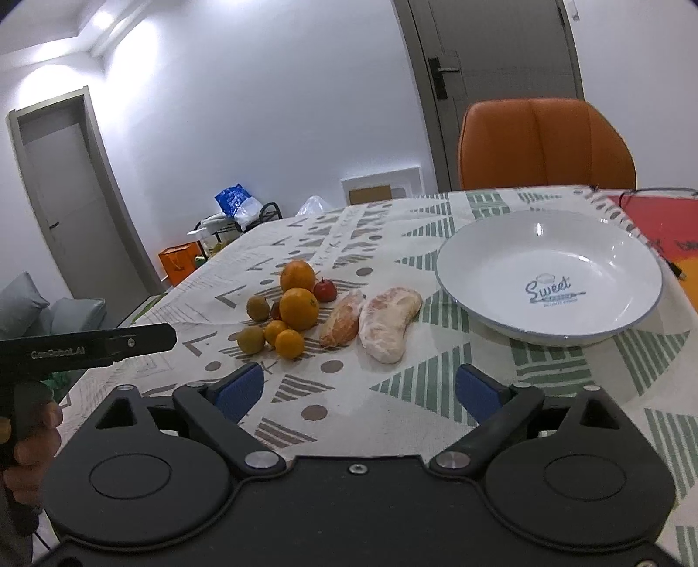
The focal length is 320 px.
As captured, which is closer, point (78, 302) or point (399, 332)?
point (399, 332)

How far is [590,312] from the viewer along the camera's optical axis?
0.715 ft

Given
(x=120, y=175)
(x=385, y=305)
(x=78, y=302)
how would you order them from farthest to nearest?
(x=120, y=175) → (x=78, y=302) → (x=385, y=305)

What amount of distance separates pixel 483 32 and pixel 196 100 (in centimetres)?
182.9

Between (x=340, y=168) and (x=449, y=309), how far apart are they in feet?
5.60

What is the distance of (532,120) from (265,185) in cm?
171.6

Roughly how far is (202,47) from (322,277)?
218.6cm

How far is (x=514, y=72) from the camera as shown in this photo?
1244mm

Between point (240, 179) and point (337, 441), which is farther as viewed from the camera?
point (240, 179)

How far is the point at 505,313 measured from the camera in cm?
25.0

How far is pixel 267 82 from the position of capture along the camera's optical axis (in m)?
1.61

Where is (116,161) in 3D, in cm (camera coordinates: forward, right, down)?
(206.0, -207.2, -108.4)

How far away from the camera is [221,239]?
2.12 metres

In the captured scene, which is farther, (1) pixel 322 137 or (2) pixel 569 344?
(1) pixel 322 137

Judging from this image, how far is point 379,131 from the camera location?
1640mm

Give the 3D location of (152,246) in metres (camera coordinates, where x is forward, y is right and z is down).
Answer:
(2.510, -1.862, -0.381)

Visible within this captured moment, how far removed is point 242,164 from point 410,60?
124.6 cm

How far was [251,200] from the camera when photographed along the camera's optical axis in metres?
1.99

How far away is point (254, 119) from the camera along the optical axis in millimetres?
1762

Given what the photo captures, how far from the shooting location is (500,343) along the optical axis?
230 mm

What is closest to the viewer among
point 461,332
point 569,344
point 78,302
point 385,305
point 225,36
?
point 569,344

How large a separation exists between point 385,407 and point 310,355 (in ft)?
0.30

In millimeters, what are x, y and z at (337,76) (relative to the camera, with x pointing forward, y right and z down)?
(1513, -115, -1163)
